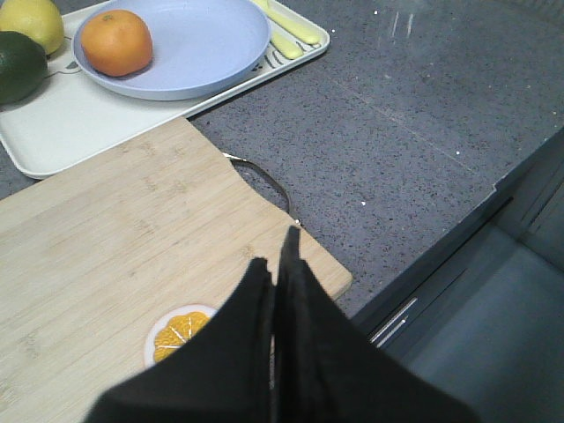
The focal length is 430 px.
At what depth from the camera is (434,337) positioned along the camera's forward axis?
1.139m

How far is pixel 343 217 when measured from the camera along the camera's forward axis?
374 millimetres

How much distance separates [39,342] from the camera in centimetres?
28.5

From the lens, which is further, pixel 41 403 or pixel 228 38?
pixel 228 38

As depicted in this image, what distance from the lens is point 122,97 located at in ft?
1.562

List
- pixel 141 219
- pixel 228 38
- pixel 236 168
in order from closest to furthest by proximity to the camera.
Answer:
pixel 141 219 → pixel 236 168 → pixel 228 38

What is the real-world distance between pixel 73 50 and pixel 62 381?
0.354 m

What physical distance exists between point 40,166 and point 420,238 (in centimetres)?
34.7

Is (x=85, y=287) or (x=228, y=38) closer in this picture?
(x=85, y=287)

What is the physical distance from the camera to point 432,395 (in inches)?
2.45

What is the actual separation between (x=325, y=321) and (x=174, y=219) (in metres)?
0.283

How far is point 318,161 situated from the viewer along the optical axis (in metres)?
0.418

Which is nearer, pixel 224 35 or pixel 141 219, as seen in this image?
pixel 141 219

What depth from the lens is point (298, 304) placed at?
0.307 feet

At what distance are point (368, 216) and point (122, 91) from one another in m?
0.283

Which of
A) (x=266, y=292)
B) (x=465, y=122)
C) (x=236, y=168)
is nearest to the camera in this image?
(x=266, y=292)

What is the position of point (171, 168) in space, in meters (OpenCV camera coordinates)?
(-0.100, -0.021, 0.389)

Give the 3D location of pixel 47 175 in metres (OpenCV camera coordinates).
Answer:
(-0.207, -0.014, 0.383)

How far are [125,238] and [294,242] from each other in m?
0.245

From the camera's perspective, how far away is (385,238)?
36.0 centimetres

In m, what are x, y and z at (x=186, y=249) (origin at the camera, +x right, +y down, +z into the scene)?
(-0.074, 0.045, 0.333)

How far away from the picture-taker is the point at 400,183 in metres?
0.400

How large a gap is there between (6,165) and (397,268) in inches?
14.39
